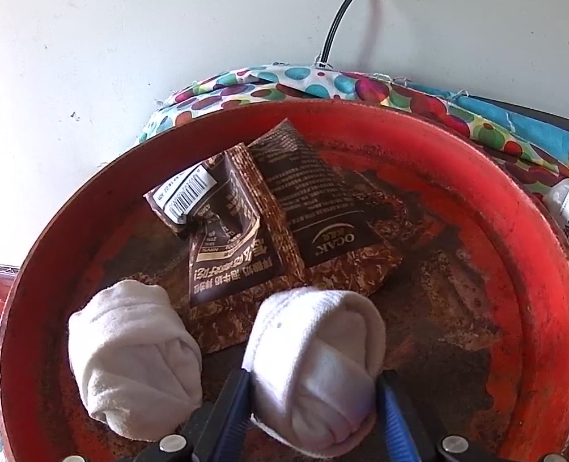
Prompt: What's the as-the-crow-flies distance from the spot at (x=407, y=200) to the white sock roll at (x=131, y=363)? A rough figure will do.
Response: Approximately 19 cm

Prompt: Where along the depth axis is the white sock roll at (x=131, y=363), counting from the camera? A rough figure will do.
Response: Approximately 12 cm

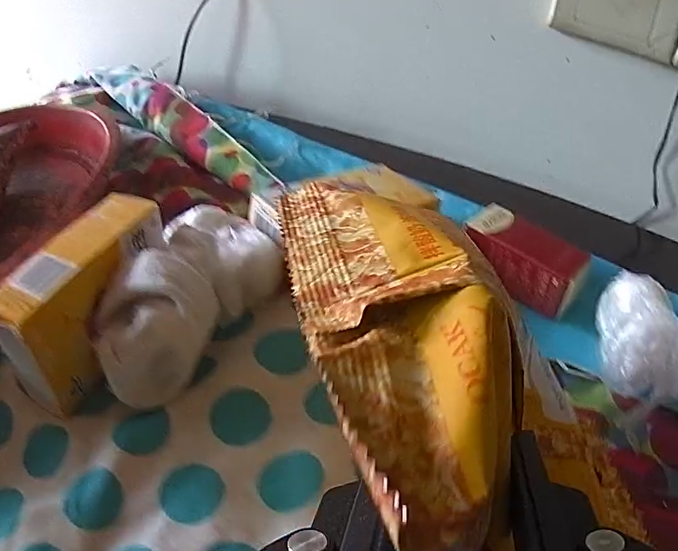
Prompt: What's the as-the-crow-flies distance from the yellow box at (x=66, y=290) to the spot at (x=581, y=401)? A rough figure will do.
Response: Approximately 21 cm

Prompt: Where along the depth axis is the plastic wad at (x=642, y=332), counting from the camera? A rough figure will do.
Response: Approximately 17 cm

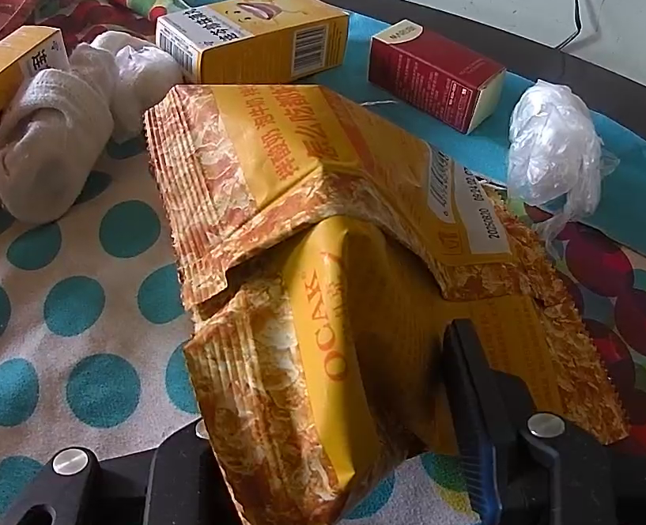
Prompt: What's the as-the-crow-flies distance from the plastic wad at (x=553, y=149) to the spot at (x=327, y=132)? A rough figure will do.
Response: Approximately 10 cm

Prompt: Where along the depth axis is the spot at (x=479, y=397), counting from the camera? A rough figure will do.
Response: Approximately 8 cm

